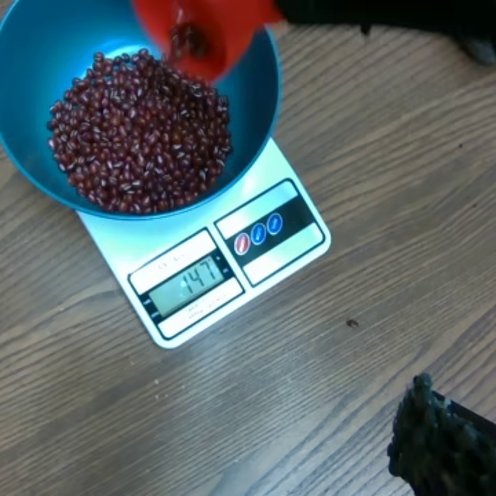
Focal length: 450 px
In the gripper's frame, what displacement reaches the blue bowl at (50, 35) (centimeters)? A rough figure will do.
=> Move 9 centimeters left, 7 centimeters up and 25 centimeters forward.
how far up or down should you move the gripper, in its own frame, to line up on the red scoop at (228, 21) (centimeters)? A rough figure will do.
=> The gripper's vertical error to the red scoop at (228, 21), expressed in its own frame, is 8 centimeters up.
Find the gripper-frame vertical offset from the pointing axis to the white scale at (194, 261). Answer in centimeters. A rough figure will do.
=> Shift 8 centimeters down.
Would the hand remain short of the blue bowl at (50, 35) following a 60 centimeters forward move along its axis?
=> No
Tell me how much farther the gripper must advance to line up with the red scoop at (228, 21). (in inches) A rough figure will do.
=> Around 6 inches forward.
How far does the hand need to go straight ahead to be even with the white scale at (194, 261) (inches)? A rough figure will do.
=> The white scale at (194, 261) is 8 inches ahead.
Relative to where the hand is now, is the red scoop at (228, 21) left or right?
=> The red scoop at (228, 21)? right.
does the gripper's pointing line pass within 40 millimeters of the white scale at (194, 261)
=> No
